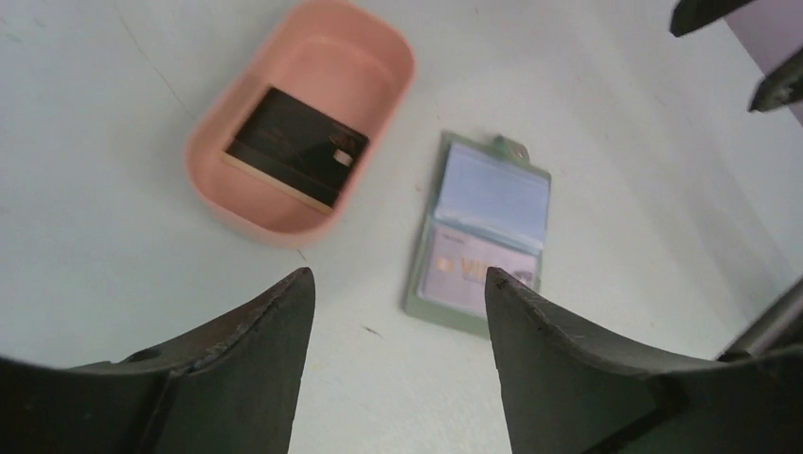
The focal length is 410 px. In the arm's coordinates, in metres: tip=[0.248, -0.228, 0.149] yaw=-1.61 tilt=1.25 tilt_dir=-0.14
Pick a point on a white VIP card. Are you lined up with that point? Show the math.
White VIP card: pixel (464, 254)
Where the gripper would land if lowered straight down: (343, 324)
Error right in the picture ≈ 0.087 m
Error up in the picture ≈ 0.053 m
Picture right, in the arm's axes = (cos(yaw), sin(yaw)) = (cos(-1.61), sin(-1.61)) = (-0.039, -0.999)
Picture up, in the arm's axes = (-sin(yaw), cos(yaw)) = (0.999, -0.039)
Move = error right × picture right + error up × picture up = 0.087 × (-0.039, -0.999) + 0.053 × (0.999, -0.039) = (0.050, -0.089) m
New position = tip + move = (0.248, -0.228) + (0.050, -0.089) = (0.298, -0.317) m
Length of the move = √(0.050² + (-0.089)²) = 0.102 m
Lined up (within 0.02 m)? 0.102 ≥ 0.02, so no
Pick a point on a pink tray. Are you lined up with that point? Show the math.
Pink tray: pixel (335, 59)
Where the gripper would land if lowered straight down: (343, 324)
Error right in the picture ≈ -0.018 m
Error up in the picture ≈ 0.212 m
Picture right, in the arm's axes = (cos(yaw), sin(yaw)) = (cos(-1.61), sin(-1.61)) = (-0.039, -0.999)
Picture up, in the arm's axes = (-sin(yaw), cos(yaw)) = (0.999, -0.039)
Move = error right × picture right + error up × picture up = -0.018 × (-0.039, -0.999) + 0.212 × (0.999, -0.039) = (0.212, 0.010) m
New position = tip + move = (0.248, -0.228) + (0.212, 0.010) = (0.460, -0.218) m
Length of the move = √(0.212² + 0.010²) = 0.212 m
Lined up (within 0.02 m)? 0.212 ≥ 0.02, so no
